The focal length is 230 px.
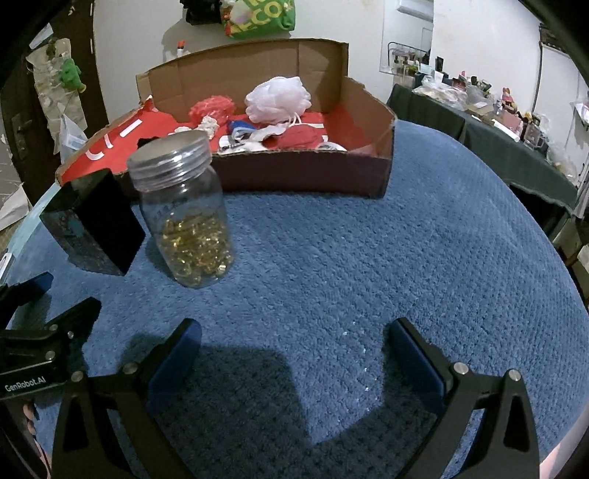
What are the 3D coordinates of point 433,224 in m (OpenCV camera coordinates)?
(0.109, -0.025, 0.154)

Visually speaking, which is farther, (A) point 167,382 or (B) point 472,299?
(B) point 472,299

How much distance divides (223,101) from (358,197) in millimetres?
254

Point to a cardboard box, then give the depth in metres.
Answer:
(302, 172), 0.153 metres

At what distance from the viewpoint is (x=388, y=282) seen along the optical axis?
12.1cm

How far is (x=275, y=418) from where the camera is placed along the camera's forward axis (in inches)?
3.04

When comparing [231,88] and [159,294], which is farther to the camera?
[231,88]

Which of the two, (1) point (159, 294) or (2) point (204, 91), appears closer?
(1) point (159, 294)

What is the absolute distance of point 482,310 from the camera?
4.07 inches

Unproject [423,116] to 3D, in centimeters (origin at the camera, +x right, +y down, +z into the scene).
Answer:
(51.9, -56.3, 67.6)

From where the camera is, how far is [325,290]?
0.119 meters

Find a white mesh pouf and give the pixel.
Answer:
(278,98)

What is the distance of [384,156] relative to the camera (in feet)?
0.445

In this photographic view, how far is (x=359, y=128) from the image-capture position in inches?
7.82

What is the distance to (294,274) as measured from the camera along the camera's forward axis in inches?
4.95

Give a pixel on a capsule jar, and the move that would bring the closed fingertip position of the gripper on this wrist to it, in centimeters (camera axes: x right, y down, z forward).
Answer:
(187,220), offset (-5.0, -5.2, -3.5)

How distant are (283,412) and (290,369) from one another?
0.068 feet

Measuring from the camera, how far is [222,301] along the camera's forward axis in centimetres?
11.5

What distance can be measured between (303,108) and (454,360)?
0.333 metres
